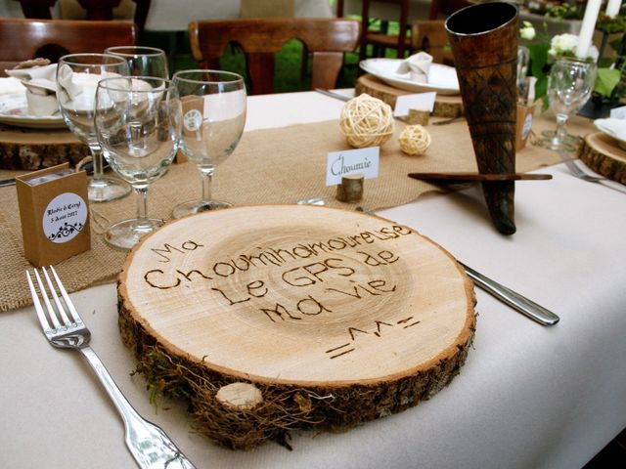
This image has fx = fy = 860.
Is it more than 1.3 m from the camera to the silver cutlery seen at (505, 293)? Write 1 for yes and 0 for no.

0

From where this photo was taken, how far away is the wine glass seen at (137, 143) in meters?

0.838

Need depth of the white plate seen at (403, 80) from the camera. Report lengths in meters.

1.517

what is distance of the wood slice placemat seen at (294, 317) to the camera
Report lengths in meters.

0.716

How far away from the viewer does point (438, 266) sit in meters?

0.802

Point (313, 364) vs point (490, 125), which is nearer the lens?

point (313, 364)

